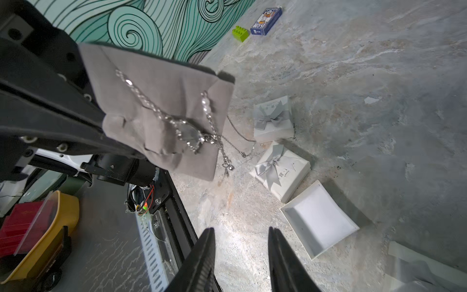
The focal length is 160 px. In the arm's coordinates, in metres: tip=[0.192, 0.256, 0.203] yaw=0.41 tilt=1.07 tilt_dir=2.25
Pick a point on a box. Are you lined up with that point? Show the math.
Box: pixel (281, 131)
Where the gripper would land if lowered straight down: (294, 246)
Gap right in the picture ≈ 0.009 m (as if seen from straight overhead; perspective puts the point's pixel left of the landing spot)
Gap up in the picture ≈ 0.177 m
Picture right, in the arm's axes = (cos(yaw), sin(yaw)) = (cos(0.41), sin(0.41)) = (0.917, 0.399)
Picture up, in the arm's axes = (-sin(yaw), cos(yaw)) = (-0.399, 0.917)
Move = gap right * picture right + gap up * picture up = 0.009 * (0.917, 0.399) + 0.177 * (-0.399, 0.917) = (-0.062, 0.166) m
New position = tip + move = (0.192, 0.256) + (-0.062, 0.166) = (0.130, 0.422) m
Distance to move = sqrt((-0.062)^2 + 0.166^2) = 0.177 m
Lined up (within 0.02 m)? 0.177 >= 0.02, so no
